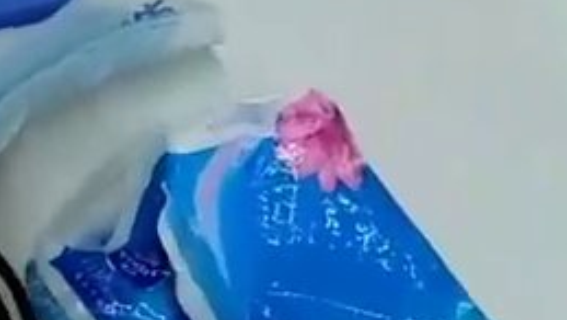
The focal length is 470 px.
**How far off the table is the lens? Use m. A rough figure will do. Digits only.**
0.14

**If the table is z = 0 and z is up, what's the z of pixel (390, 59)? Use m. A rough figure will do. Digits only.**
0.00

